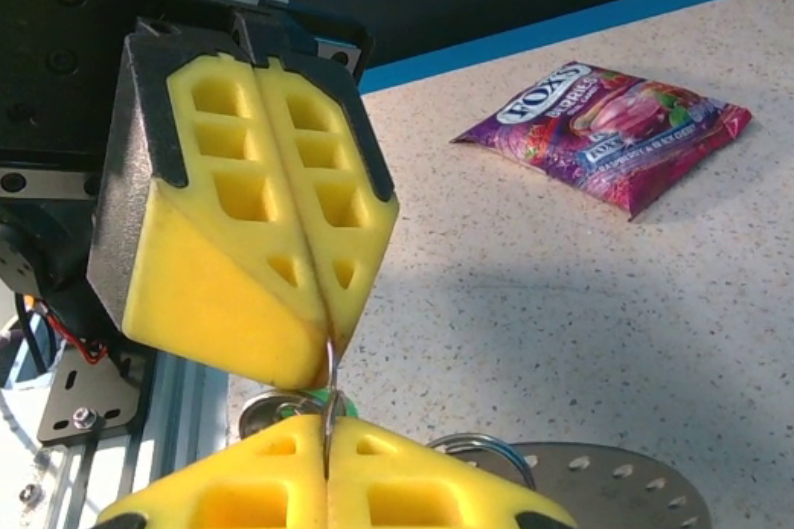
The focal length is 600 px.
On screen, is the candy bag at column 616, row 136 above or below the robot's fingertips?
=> above
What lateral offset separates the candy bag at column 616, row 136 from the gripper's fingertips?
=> right by 20.2 cm
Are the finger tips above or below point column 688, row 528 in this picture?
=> above
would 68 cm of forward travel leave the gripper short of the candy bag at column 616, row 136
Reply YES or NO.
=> NO
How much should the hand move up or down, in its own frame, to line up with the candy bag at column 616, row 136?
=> down by 5.3 cm
